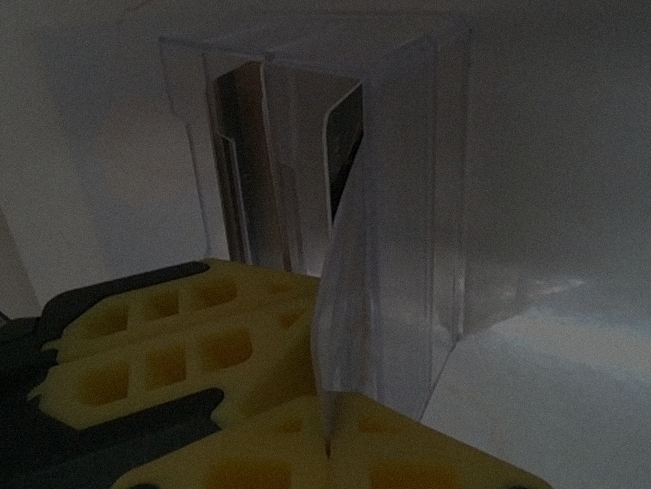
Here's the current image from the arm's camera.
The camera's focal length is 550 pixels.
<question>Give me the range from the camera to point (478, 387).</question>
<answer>184 millimetres.</answer>
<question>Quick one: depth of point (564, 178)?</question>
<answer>136 millimetres.</answer>
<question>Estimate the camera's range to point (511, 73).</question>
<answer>135 millimetres.</answer>
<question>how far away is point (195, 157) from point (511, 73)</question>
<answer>164 millimetres.</answer>
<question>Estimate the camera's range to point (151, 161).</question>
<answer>293 millimetres.</answer>
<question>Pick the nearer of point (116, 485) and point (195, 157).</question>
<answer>Point (116, 485).</answer>
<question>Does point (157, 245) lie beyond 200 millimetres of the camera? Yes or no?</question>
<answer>Yes.</answer>
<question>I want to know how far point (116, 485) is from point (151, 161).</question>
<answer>250 millimetres.</answer>
